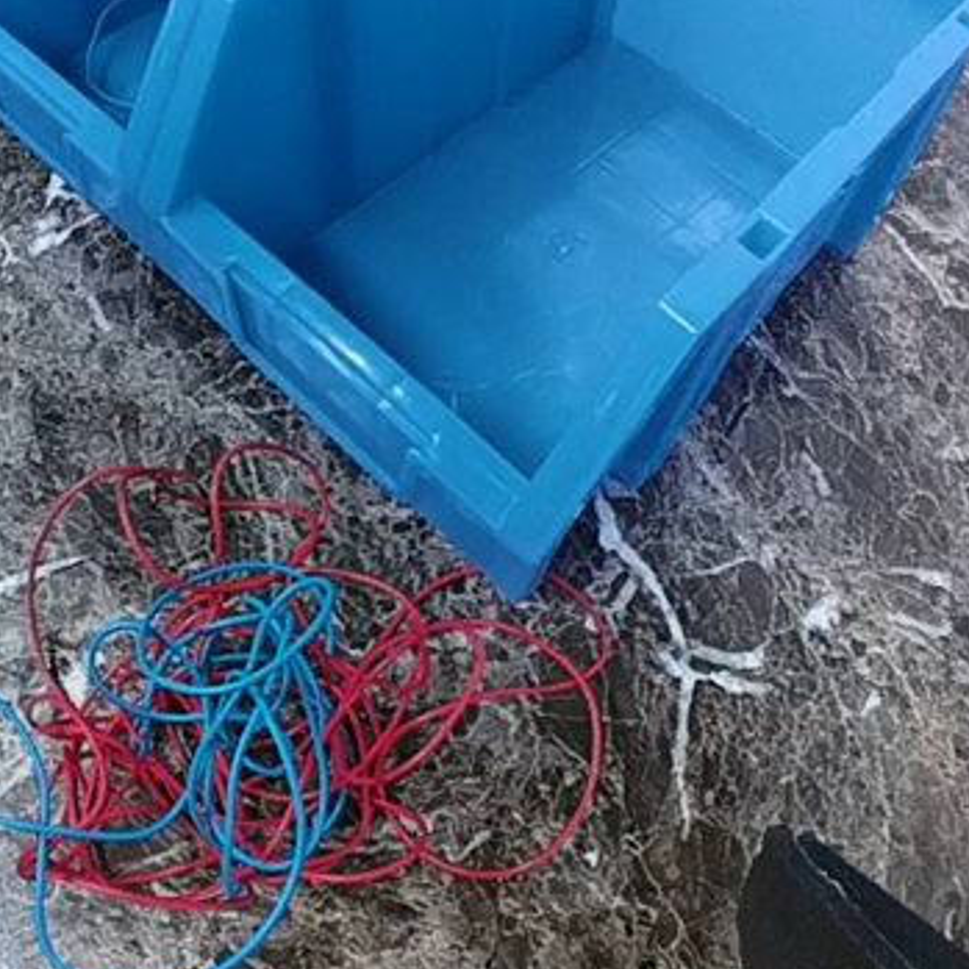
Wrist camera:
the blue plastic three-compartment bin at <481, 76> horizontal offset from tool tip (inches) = right 1.8
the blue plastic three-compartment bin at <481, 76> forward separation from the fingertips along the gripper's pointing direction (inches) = 11.3
